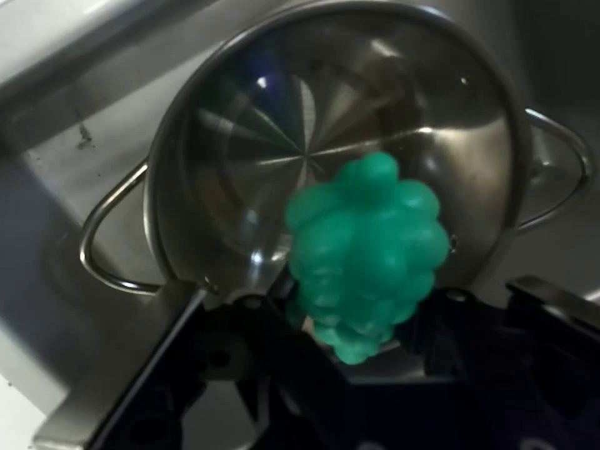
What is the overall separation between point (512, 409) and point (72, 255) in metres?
0.190

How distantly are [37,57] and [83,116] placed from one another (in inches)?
2.17

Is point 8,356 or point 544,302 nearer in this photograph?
point 544,302

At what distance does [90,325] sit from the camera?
0.203 meters

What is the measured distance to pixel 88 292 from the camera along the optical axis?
0.208 m

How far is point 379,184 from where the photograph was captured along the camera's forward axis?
0.133 m

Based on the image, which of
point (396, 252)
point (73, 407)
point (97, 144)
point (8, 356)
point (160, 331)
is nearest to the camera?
point (73, 407)

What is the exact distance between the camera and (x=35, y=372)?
17.4cm

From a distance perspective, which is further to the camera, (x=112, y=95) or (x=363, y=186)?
(x=112, y=95)

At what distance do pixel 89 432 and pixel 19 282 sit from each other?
0.419 feet

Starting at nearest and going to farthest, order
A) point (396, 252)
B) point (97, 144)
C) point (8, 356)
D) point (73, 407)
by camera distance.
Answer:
point (73, 407)
point (396, 252)
point (8, 356)
point (97, 144)

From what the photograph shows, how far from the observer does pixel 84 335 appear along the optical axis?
19.8 cm

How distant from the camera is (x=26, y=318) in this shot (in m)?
0.176

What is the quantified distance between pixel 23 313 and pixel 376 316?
5.45 inches

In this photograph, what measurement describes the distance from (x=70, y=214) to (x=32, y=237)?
0.025 m

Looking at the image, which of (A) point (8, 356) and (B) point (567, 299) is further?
(A) point (8, 356)

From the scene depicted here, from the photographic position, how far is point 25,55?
138mm

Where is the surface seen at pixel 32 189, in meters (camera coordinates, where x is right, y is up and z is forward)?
(-0.120, 0.016, 0.197)

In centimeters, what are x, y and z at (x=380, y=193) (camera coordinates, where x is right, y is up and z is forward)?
(2.3, 0.9, 13.4)

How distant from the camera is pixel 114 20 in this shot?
143mm

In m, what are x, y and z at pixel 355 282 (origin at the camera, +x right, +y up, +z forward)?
(0.015, -0.016, 0.131)

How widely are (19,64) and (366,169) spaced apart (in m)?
0.113

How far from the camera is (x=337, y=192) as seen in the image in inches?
5.39
